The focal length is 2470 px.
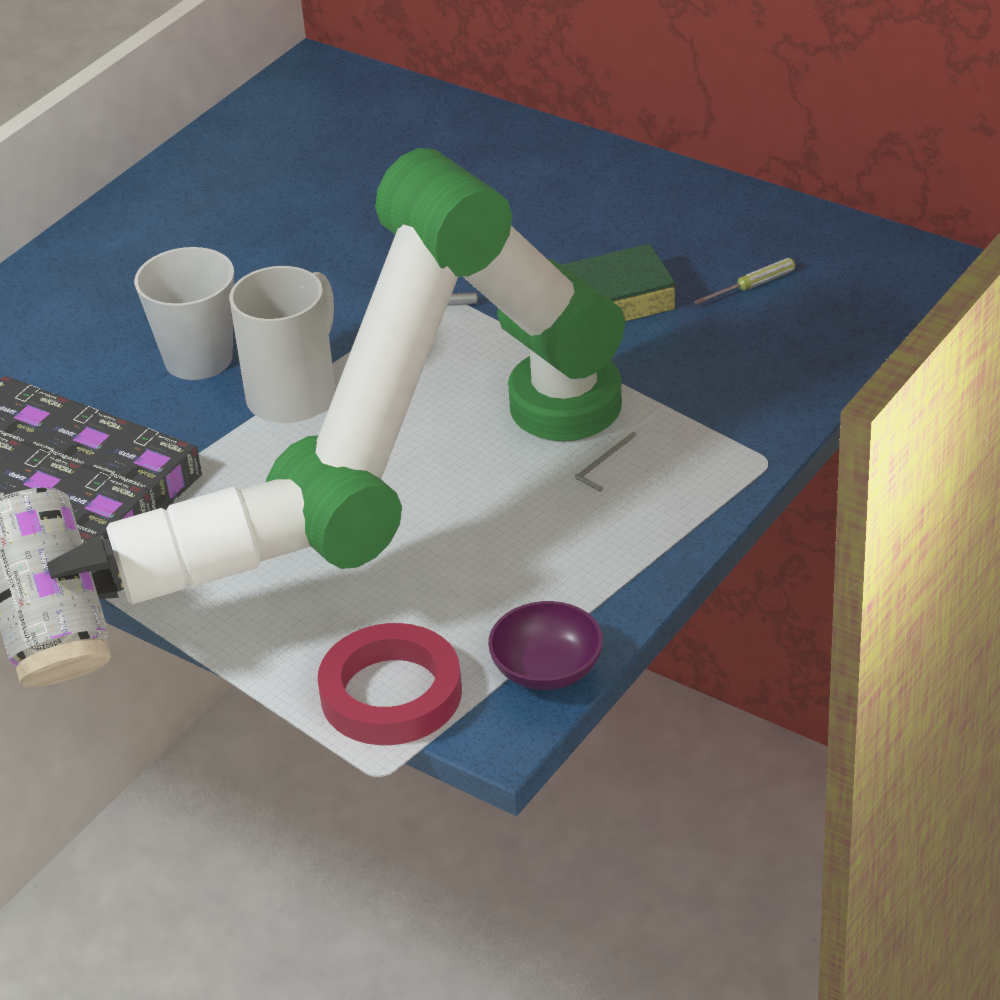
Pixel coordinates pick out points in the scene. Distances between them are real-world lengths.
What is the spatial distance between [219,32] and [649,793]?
1.007 m

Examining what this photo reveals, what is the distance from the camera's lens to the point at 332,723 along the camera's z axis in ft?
6.372

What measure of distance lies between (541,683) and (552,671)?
0.137 ft

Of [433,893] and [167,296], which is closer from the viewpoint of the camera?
[167,296]

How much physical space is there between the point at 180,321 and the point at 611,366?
1.288ft

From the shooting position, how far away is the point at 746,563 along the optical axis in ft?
9.334

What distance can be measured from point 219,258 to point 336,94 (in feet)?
1.464

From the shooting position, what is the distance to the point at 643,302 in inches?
91.22

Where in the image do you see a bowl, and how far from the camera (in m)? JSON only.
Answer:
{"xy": [545, 644], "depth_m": 1.995}

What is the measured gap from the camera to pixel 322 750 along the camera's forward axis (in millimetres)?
2996

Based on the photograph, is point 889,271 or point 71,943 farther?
point 71,943

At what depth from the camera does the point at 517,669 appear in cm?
197.5

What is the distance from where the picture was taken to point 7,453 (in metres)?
2.174

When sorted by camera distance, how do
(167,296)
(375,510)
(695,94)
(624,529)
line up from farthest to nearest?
(695,94), (167,296), (624,529), (375,510)

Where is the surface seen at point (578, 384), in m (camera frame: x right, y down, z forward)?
(0.069, -0.102, 2.178)

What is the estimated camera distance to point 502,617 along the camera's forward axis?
1.985 metres

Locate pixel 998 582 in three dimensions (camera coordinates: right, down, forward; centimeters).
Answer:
(35.2, 5.8, 174.6)

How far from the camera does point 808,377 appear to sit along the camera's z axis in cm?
224.6
